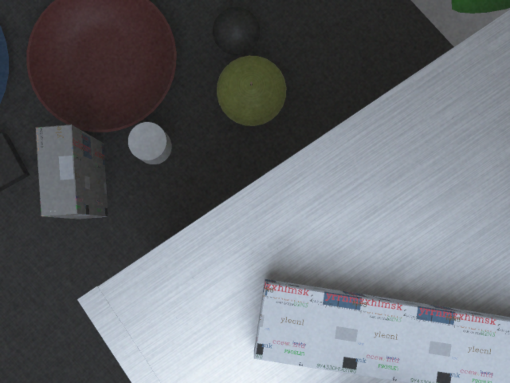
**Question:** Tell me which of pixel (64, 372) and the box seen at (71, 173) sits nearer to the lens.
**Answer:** The box seen at (71, 173).

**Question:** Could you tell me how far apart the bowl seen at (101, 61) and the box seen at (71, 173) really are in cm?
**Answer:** About 21.9 centimetres.

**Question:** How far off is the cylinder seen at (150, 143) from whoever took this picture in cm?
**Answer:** About 88.1 centimetres.

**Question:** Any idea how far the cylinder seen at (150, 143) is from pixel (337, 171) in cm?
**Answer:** About 41.1 centimetres.

